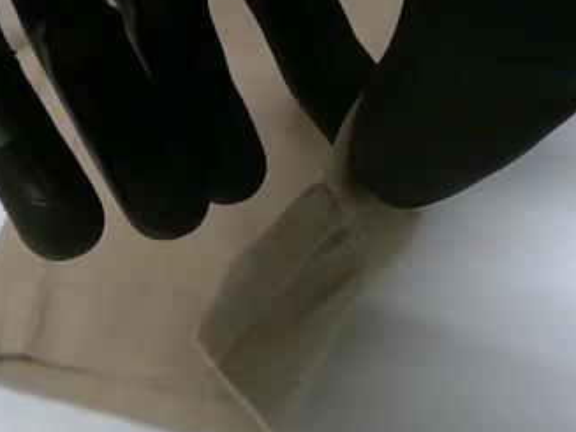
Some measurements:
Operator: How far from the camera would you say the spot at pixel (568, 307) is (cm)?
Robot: 22.6 centimeters.
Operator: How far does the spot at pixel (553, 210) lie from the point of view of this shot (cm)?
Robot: 24.1 centimeters.
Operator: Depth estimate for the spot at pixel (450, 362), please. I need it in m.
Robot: 0.231 meters.
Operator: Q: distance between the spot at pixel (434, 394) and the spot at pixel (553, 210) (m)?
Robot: 0.075 meters.
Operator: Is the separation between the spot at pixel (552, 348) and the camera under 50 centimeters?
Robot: Yes.
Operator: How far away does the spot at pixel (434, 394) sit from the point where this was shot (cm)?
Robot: 22.8 centimeters.
